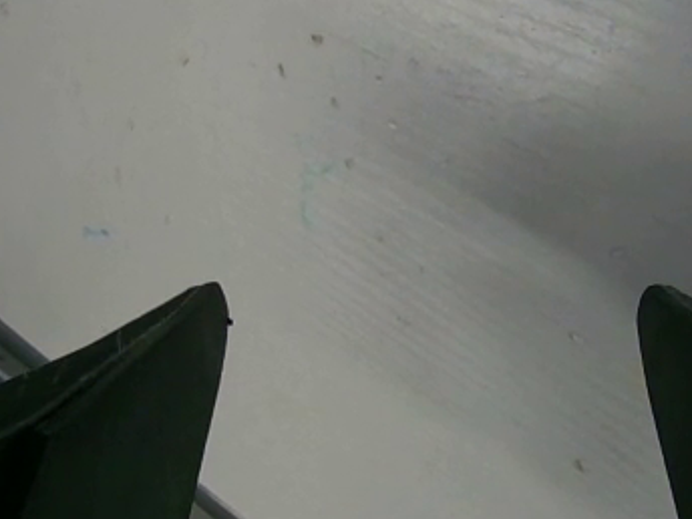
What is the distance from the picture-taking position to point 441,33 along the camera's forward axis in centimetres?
17.0

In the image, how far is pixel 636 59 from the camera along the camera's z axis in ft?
0.48

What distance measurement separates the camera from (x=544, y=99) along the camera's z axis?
0.16 metres

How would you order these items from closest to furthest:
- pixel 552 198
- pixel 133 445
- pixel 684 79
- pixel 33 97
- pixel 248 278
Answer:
pixel 133 445, pixel 684 79, pixel 552 198, pixel 248 278, pixel 33 97

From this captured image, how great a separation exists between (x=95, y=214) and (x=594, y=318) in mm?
182

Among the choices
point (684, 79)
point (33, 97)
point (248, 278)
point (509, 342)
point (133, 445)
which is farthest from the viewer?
point (33, 97)

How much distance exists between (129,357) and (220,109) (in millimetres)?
127

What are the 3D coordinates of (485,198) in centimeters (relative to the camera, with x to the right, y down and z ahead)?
(3.2, -1.4, 18.0)

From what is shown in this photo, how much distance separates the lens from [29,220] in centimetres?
31.5

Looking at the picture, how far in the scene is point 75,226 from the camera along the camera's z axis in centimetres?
29.6

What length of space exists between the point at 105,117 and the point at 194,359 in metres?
0.15

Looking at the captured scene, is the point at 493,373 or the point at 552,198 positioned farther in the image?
the point at 493,373

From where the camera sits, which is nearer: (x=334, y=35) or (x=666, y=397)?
(x=666, y=397)

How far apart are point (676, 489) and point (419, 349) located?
95 mm

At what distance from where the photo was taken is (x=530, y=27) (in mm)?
157

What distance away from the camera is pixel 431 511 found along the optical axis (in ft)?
0.77

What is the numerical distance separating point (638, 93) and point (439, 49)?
46mm

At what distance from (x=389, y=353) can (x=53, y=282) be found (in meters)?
0.16

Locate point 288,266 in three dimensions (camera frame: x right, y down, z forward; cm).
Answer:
(-1.6, 0.2, 23.2)

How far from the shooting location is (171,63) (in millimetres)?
230

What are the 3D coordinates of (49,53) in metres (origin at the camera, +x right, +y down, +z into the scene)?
(-0.096, -0.067, 0.265)

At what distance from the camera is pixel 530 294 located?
0.18m

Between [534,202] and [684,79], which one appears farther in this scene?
[534,202]
